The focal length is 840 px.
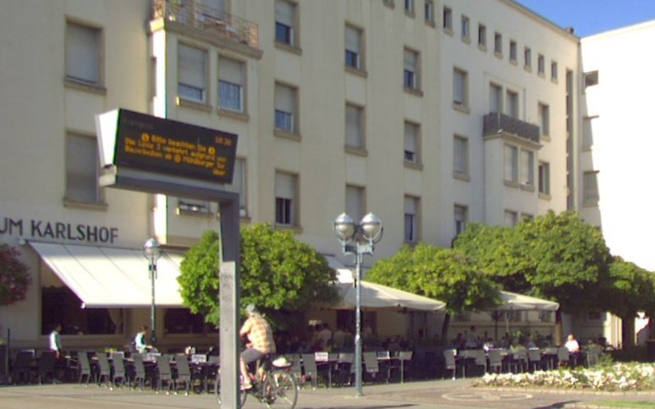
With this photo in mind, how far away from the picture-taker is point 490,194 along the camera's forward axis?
42320 mm

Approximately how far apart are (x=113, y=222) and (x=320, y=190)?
31.6 feet

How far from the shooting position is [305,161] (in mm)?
33204

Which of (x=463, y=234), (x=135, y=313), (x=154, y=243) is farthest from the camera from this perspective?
(x=463, y=234)

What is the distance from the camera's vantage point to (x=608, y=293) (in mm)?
37872

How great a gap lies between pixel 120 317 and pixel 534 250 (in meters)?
16.6

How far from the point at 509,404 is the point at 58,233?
15.0m

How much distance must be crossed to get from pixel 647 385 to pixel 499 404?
4.37 meters

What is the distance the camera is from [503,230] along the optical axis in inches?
1461

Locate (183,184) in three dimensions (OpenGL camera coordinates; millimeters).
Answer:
(-1611, 205, -9608)

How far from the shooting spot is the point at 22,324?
943 inches

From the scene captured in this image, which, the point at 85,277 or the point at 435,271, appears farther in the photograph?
the point at 435,271

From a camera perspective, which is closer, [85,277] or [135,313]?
[85,277]

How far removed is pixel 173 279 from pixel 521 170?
940 inches

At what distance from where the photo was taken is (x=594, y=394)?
17.1m

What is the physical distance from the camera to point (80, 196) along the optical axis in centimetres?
2617

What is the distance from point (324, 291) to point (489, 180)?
2133 centimetres

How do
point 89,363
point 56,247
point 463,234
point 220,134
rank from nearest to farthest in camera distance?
point 220,134 → point 89,363 → point 56,247 → point 463,234

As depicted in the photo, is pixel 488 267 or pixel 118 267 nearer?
pixel 118 267

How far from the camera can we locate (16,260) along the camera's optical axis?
2411cm

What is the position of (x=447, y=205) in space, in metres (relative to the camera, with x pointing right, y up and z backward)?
(5.74, -0.08, -40.01)

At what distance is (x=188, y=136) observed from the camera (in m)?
9.67

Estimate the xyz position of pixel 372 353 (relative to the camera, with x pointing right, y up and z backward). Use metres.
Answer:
(1.28, -4.17, -23.86)
